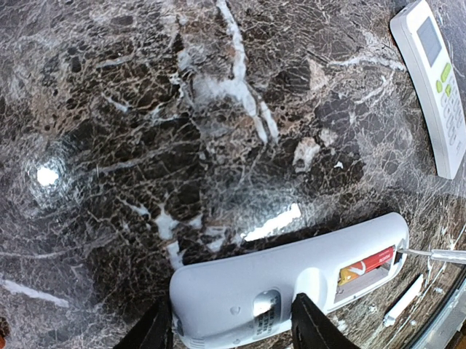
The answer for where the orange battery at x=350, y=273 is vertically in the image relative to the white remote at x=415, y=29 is down.
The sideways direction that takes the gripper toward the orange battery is right.
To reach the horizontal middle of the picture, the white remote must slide left.
